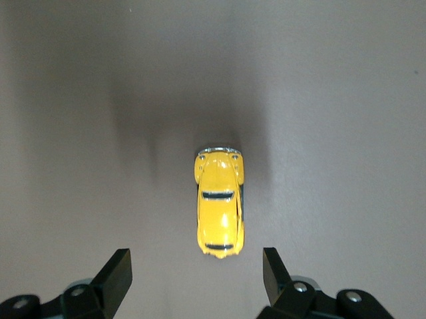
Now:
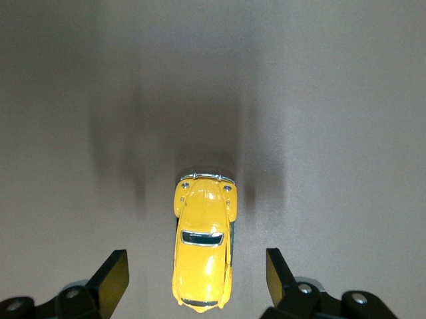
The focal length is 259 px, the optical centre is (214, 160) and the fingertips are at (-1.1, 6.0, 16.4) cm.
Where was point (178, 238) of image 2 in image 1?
[199, 198]
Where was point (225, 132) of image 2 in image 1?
[231, 114]
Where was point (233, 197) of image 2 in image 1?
[240, 164]
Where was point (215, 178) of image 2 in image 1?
[225, 151]
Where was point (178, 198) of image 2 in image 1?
[197, 167]
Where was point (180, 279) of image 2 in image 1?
[203, 229]
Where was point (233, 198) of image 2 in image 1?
[240, 164]
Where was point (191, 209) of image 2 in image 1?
[208, 174]
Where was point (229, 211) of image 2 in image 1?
[237, 175]
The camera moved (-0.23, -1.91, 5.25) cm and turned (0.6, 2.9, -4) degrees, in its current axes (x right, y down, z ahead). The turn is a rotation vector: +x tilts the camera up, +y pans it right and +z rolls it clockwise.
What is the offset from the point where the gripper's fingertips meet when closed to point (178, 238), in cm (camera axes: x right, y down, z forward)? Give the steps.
Same point in image 1: (199, 198)
Lens distortion: small
Corrected for the turn = (199, 198) rotated by (-0.6, -2.9, 4) degrees = (183, 199)
Shift in y = 199 - 238 = -39 px
Pixels from centre = 199 - 160 = 39 px
Depth = (focal length × move down - pixels from centre × move ahead) / shift = (259 × (-1.91) - 39 × 5.25) / (-39) = (-494.69 - 204.75) / (-39) = -699.44 / (-39) = 17.9 cm
Right of the camera = (x - centre x) × depth / focal length = (178 - 214) × 17.9 / 259 = -2.5 cm
Down from the camera = (y - centre y) × depth / focal length = (238 - 160) × 17.9 / 259 = 5.4 cm
Offset = (right, down, depth) - fingertips = (-2.5, 5.4, 17.9) - (-1.1, 6.0, 16.4) = (-1.4, -0.6, 1.5) cm
If I closed now, would that point be between the fingertips? no
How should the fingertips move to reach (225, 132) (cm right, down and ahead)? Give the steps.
Same point in image 1: (231, 114)
Lens distortion: small, but the parallax is too slight for a reliable depth
Depth by eye ≈ 19.6 cm
Right of the camera = (x - centre x) × depth / focal length = (225 - 214) × 19.6 / 259 = 0.8 cm
Down from the camera = (y - centre y) × depth / focal length = (132 - 160) × 19.6 / 259 = -2.1 cm
Offset = (right, down, depth) - fingertips = (0.8, -2.1, 19.6) - (-1.1, 6.0, 16.4) = (1.9, -8.1, 3.2) cm
If I closed now, would that point be between the fingertips? no
